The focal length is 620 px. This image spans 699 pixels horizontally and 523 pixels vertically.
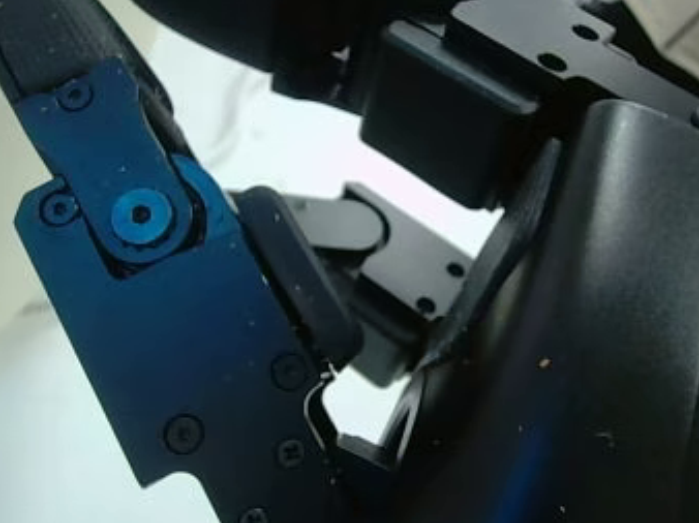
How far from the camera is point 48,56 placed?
76mm

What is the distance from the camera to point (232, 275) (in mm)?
72

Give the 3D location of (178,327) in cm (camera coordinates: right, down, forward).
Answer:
(-1.9, 0.7, 7.1)

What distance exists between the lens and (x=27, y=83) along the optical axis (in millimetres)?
76

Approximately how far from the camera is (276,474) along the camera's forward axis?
0.069m

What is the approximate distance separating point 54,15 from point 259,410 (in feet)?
0.177

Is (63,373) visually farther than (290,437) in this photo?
Yes

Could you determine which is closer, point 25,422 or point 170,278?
point 170,278

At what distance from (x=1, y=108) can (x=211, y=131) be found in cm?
24.0

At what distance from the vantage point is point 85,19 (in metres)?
0.079

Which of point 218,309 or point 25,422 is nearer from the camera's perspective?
point 218,309

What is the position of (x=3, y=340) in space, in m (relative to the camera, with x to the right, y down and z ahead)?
(-0.132, 0.030, 0.249)

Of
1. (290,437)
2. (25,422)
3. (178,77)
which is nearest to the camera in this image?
(290,437)

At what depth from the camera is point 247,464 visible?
6.9 centimetres

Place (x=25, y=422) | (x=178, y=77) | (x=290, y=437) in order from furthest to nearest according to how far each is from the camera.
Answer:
1. (x=178, y=77)
2. (x=25, y=422)
3. (x=290, y=437)

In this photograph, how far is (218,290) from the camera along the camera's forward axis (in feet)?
0.236

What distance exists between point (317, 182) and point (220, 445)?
0.354m

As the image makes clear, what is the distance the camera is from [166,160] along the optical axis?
0.074 meters

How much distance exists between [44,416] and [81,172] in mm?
194

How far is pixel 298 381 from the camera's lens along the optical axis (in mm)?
70

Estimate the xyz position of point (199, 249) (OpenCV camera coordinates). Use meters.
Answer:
(-0.017, -0.001, 0.073)

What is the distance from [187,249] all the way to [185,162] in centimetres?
1.1

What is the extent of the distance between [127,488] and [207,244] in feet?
0.632
